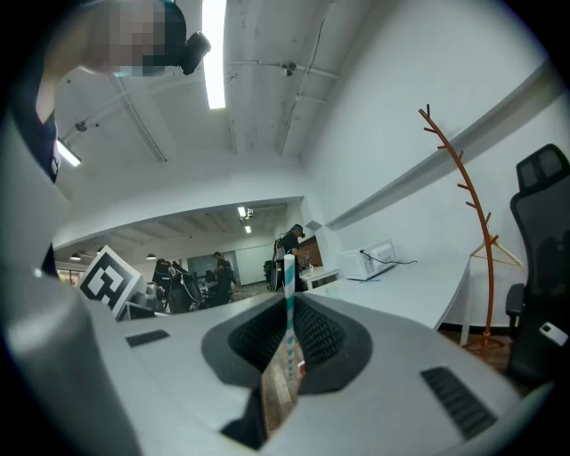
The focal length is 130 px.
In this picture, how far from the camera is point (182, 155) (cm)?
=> 214
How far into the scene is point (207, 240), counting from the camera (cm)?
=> 547
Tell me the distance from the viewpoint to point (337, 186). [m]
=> 1.75
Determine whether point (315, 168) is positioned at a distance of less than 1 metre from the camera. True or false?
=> False.
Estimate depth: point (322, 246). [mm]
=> 2406
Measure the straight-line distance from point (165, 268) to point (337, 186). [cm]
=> 276
